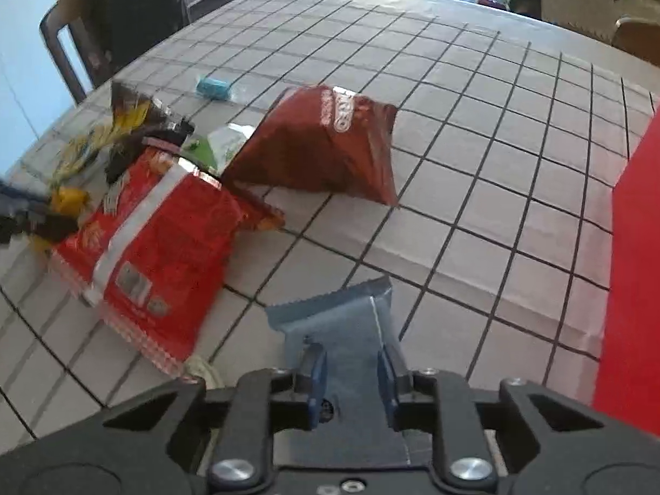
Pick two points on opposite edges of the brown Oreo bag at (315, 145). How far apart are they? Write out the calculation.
Physical size ≈ 6.4 cm
Edge pixels: (309, 191), (325, 85)
Apparent size = √((325 - 309)² + (191 - 85)²) = 107 px
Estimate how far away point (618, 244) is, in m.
0.210
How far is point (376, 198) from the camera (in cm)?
21.8
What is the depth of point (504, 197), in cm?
24.6
